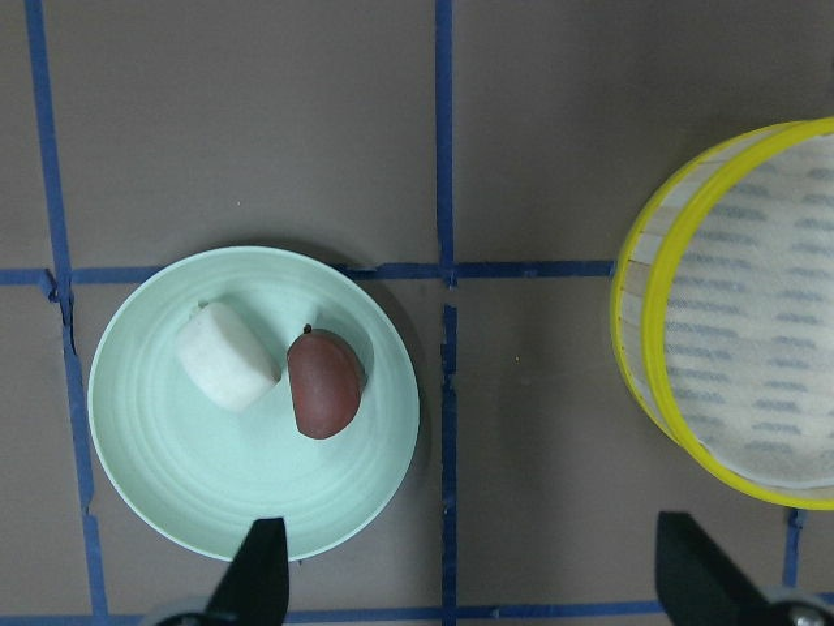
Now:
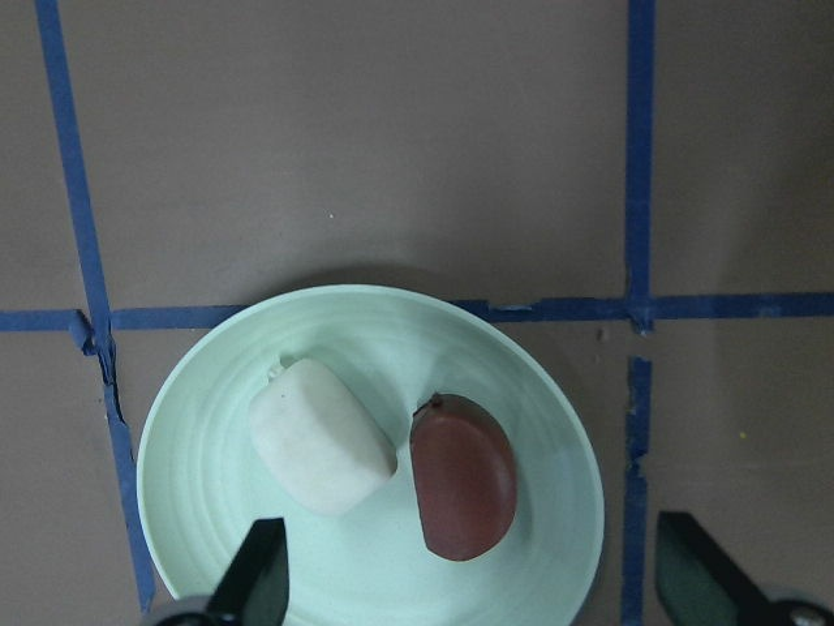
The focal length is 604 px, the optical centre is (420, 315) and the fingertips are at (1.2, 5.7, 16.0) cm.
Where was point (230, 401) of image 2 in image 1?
[160, 336]
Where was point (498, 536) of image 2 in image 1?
[347, 421]
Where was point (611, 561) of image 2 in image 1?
[433, 451]
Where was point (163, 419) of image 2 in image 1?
[109, 347]
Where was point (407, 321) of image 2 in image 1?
[289, 276]
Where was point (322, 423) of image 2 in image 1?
[227, 339]
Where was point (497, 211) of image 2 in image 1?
[352, 202]
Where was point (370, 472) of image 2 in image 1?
[259, 376]
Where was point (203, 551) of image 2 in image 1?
[135, 452]
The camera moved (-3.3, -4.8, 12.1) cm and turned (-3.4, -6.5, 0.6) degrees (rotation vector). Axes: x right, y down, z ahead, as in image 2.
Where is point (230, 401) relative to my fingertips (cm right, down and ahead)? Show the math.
Same point in image 1: (160, 336)
Lens distortion: small
Without the rotation = (160, 336) rotated by (3.4, 6.5, -0.6) degrees = (238, 302)
Parallax in y = 302 - 401 = -99 px
Pixels from centre = 302 - 315 = -13 px
Depth = (focal length * move down - pixels from centre * move ahead) / parallax = (604 * (-4.8) - (-13) * 12.1) / (-99) = (-2899.2 - (-157.3)) / (-99) = -2741.9 / (-99) = 27.7 cm
Right of the camera = (x - centre x) * depth / focal length = (230 - 420) * 27.7 / 604 = -8.7 cm
Down from the camera = (y - centre y) * depth / focal length = (401 - 315) * 27.7 / 604 = 3.9 cm
Offset = (right, down, depth) - fingertips = (-8.7, 3.9, 27.7) - (1.2, 5.7, 16.0) = (-9.9, -1.8, 11.7) cm
Between the fingers? no
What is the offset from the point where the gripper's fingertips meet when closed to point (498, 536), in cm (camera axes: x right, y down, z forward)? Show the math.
Same point in image 1: (347, 421)
Lens distortion: small
Without the rotation = (347, 421) rotated by (3.4, 6.5, -0.6) degrees = (417, 384)
Parallax in y = 384 - 536 = -152 px
Pixels from centre = 384 - 315 = 69 px
Depth = (focal length * move down - pixels from centre * move ahead) / parallax = (604 * (-4.8) - 69 * 12.1) / (-152) = (-2899.2 - 834.9) / (-152) = -3734.1 / (-152) = 24.6 cm
Right of the camera = (x - centre x) * depth / focal length = (498 - 420) * 24.6 / 604 = 3.2 cm
Down from the camera = (y - centre y) * depth / focal length = (536 - 315) * 24.6 / 604 = 9.0 cm
Offset = (right, down, depth) - fingertips = (3.2, 9.0, 24.6) - (1.2, 5.7, 16.0) = (2.0, 3.3, 8.6) cm
Between the fingers? no
